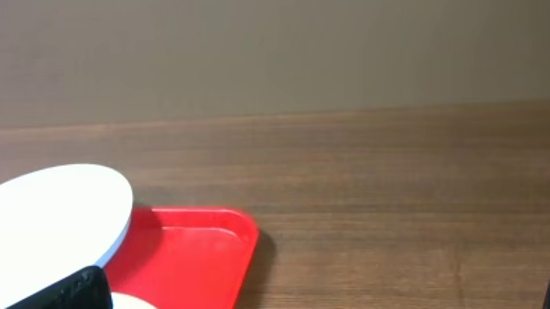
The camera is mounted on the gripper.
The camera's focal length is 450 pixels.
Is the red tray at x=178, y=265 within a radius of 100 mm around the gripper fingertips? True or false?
false
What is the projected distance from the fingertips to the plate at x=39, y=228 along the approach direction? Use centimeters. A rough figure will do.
27 cm
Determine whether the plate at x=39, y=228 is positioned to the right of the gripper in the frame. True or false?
false
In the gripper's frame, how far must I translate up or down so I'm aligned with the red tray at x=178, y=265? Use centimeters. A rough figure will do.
19 cm down
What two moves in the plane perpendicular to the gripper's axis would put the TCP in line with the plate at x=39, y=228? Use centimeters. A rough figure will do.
27 cm left, 19 cm down
